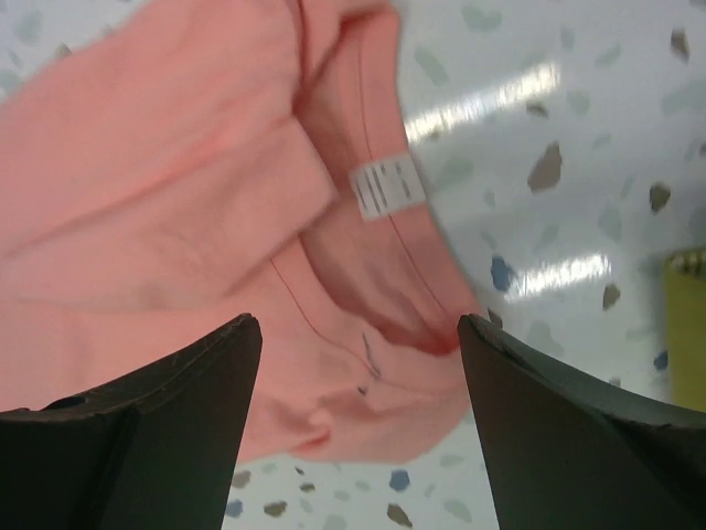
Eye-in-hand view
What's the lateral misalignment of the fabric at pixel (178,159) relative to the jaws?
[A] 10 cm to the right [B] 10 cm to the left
[B] 10 cm to the left
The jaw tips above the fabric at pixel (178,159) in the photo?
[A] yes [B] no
[B] no
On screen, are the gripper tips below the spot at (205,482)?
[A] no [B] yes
[A] no
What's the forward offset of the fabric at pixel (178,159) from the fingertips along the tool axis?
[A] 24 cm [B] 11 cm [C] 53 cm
[B] 11 cm
